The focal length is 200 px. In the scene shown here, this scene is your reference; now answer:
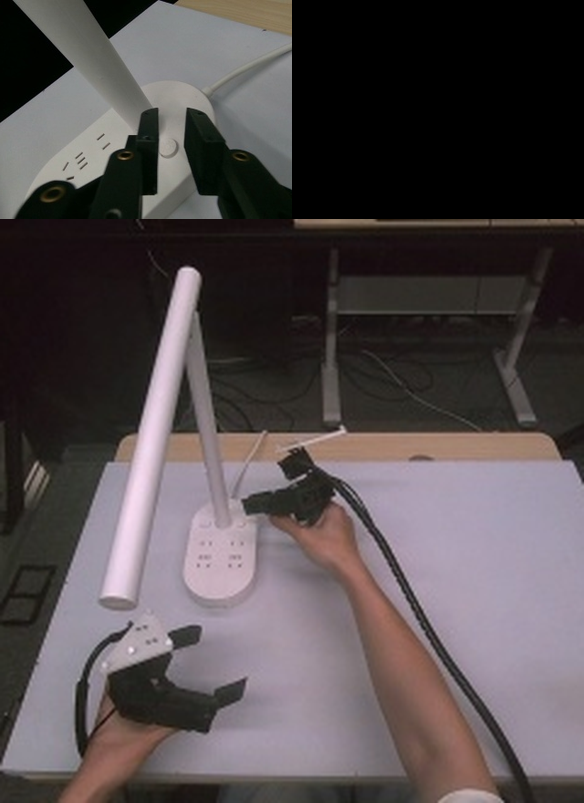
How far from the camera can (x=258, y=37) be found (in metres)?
0.21

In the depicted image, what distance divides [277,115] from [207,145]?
0.386 feet

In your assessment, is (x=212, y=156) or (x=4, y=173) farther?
(x=4, y=173)

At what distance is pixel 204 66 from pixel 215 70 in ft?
0.05

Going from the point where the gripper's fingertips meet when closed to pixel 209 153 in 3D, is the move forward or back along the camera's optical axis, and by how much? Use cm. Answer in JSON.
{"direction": "back", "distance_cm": 3.9}

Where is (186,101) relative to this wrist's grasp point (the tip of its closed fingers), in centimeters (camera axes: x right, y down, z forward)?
(2.1, -1.3, 4.9)

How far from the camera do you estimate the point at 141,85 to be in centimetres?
24.4

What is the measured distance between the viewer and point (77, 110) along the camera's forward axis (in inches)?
10.49

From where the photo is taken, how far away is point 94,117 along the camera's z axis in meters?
0.24

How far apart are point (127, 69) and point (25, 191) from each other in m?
0.20

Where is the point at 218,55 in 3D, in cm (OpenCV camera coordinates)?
(8.2, -6.1, 22.0)

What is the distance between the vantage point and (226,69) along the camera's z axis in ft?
0.67

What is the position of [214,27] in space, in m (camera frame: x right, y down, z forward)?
(0.088, -0.106, 0.252)

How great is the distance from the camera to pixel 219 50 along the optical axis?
0.22 m

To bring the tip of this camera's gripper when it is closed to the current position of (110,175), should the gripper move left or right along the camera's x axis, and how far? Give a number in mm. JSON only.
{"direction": "left", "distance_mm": 23}

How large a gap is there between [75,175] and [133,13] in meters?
0.34

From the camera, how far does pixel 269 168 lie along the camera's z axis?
0.14 metres

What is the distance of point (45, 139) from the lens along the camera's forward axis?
25.9 cm

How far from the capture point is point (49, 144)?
0.25 metres

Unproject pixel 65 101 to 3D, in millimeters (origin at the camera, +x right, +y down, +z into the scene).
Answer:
(-117, -11, 290)

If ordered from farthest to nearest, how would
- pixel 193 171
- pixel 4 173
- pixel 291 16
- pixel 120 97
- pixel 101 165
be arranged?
pixel 4 173 → pixel 291 16 → pixel 101 165 → pixel 120 97 → pixel 193 171

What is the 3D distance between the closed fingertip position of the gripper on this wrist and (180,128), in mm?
40

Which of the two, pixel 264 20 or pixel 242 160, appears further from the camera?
pixel 264 20

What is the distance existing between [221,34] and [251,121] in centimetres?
12.7

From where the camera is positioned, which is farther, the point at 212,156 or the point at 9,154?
the point at 9,154

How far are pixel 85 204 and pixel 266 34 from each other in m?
0.24

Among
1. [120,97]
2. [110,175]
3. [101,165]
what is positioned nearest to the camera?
[110,175]
